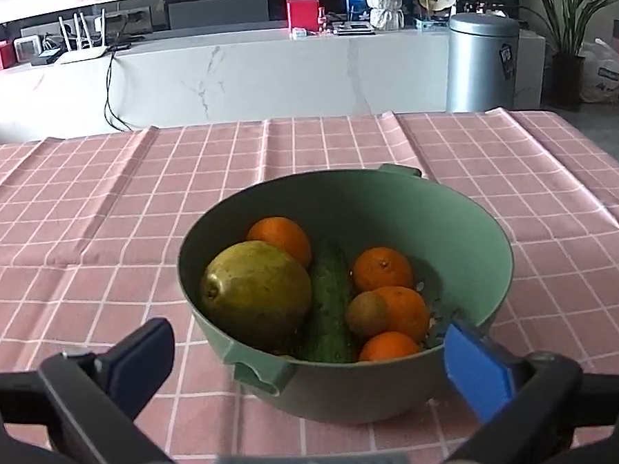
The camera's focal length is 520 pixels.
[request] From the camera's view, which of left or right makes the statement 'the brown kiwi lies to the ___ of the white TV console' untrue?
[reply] left
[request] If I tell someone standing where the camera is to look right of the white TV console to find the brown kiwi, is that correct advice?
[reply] yes
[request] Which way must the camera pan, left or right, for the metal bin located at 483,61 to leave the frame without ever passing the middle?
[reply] left
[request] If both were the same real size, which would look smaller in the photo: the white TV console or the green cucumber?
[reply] the white TV console
